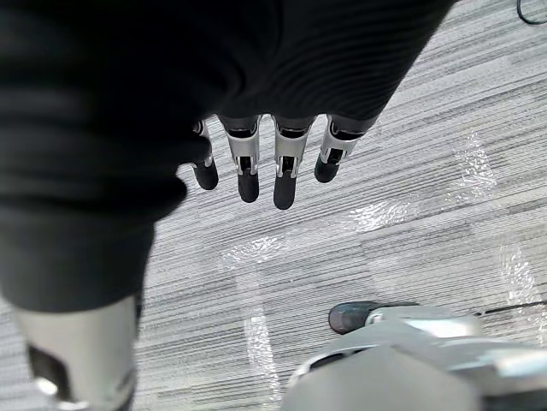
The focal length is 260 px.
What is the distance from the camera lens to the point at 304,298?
1.784 ft

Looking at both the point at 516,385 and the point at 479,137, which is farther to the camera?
the point at 479,137

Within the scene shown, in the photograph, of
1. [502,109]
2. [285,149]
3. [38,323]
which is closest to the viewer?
[38,323]

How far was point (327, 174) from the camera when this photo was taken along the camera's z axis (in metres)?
0.166

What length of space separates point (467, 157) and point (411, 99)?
164 mm

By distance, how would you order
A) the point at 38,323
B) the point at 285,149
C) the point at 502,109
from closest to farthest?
the point at 38,323
the point at 285,149
the point at 502,109

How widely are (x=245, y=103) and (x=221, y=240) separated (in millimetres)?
579

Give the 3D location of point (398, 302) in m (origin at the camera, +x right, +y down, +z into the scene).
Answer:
(0.253, 0.165, 0.494)

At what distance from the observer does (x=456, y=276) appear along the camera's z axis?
476 millimetres

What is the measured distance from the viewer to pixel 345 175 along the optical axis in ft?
1.847

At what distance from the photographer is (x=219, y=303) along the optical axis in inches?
23.65

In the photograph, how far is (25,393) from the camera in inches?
29.75

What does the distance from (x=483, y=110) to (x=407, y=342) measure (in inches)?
21.42

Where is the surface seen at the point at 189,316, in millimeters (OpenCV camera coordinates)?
(-186, 239, 619)

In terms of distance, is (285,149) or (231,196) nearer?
(285,149)

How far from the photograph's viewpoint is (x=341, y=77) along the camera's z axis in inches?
2.36

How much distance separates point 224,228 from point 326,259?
0.828 feet

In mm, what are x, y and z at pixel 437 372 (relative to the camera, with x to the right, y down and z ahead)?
(104, 95, 157)

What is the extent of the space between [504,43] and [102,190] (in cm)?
78.6

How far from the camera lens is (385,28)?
1.93 inches

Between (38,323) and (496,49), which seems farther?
(496,49)

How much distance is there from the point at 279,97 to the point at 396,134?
574 millimetres

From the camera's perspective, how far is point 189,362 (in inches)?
23.59
